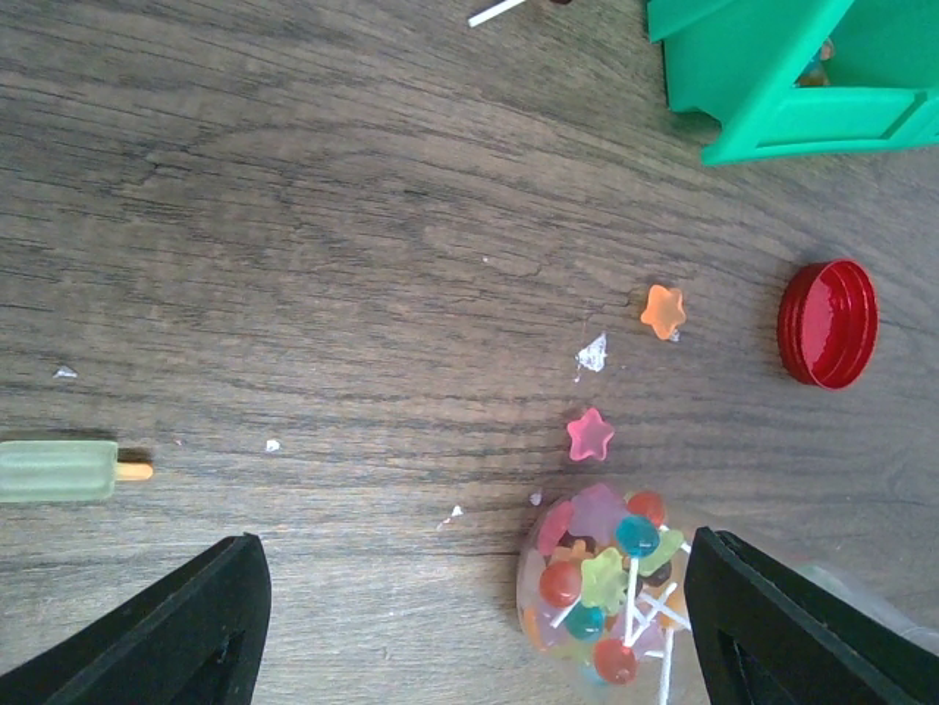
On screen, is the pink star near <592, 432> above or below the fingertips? In the shot, the pink star near <592, 432> is above the fingertips.
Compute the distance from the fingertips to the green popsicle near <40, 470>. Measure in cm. Distance from the fingertips to the green popsicle near <40, 470>: 11.9 cm.
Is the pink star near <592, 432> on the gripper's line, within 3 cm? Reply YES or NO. NO
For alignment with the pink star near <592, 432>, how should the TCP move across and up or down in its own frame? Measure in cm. The alignment correction needed for the pink star near <592, 432> in the end effector's frame is 4.4 cm to the right and 4.9 cm down.
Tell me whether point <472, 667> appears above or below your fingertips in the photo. Point <472, 667> appears below the fingertips in the photo.
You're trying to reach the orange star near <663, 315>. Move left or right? To bring the tool in line with the orange star near <663, 315>, nudge it right.
